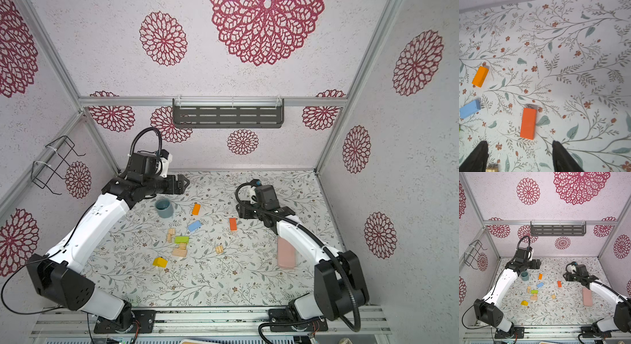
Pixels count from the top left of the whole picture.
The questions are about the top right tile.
The depth of the red-orange block located at (528, 123) is twenty-four centimetres.
Of the spot at (622, 56) and the spot at (509, 34), the one sitting further away is the spot at (509, 34).
Looking through the camera, the spot at (467, 9) is about forty-three centimetres away.
